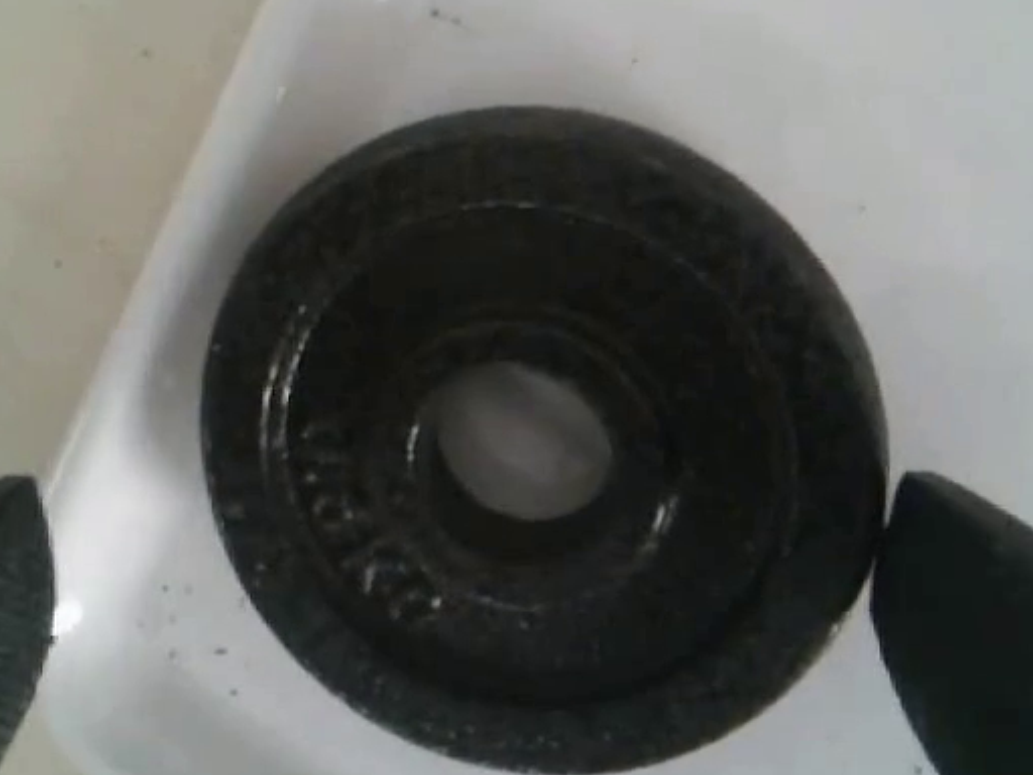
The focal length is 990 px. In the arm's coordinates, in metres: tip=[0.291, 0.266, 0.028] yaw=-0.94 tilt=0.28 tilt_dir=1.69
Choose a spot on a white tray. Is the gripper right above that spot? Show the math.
White tray: pixel (866, 19)
Going straight down, the gripper lands at: (469, 531)
Error right in the picture ≈ 0.042 m
Error up in the picture ≈ 0.063 m
Picture right, in the arm's axes = (cos(yaw), sin(yaw)) = (cos(-0.94), sin(-0.94)) = (0.590, -0.808)
Picture up, in the arm's axes = (-sin(yaw), cos(yaw)) = (0.808, 0.590)
Move = error right × picture right + error up × picture up = 0.042 × (0.590, -0.808) + 0.063 × (0.808, 0.590) = (0.076, 0.003) m
Target = tip + move = (0.291, 0.266) + (0.076, 0.003) = (0.367, 0.269) m
Distance to move = √(0.076² + 0.003²) = 0.076 m
Lined up (within 0.02 m)? 0.076 ≥ 0.02, so no
